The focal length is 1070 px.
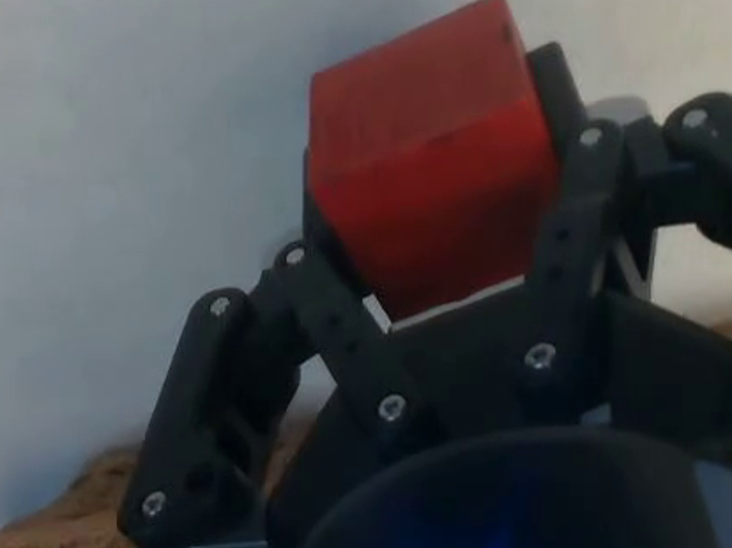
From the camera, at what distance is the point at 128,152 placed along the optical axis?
0.355 meters

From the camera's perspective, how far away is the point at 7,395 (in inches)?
17.22

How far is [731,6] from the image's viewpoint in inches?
12.49

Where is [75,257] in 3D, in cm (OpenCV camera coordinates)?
(-10.5, -0.6, 38.6)

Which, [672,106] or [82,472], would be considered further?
[82,472]

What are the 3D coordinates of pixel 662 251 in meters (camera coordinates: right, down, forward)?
(0.102, -0.008, 0.377)

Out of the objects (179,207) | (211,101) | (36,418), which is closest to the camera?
(211,101)

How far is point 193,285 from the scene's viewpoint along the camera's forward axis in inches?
15.49

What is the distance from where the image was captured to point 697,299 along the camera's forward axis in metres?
0.390

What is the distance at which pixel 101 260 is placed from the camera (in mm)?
387

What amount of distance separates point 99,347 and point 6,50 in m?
0.130

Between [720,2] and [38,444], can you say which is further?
[38,444]

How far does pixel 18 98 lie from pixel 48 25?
1.17 inches

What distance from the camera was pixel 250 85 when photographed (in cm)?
33.7

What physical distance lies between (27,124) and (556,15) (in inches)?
6.73

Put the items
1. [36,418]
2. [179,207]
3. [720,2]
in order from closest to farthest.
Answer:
1. [720,2]
2. [179,207]
3. [36,418]

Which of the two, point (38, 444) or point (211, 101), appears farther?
point (38, 444)

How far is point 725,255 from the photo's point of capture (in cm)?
37.8

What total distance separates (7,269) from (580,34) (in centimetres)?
21.7

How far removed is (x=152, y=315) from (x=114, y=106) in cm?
9.2

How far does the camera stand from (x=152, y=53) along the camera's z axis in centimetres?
33.1

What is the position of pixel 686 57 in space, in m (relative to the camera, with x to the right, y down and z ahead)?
(0.095, -0.065, 0.328)

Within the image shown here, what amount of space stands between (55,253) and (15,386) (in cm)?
7.8
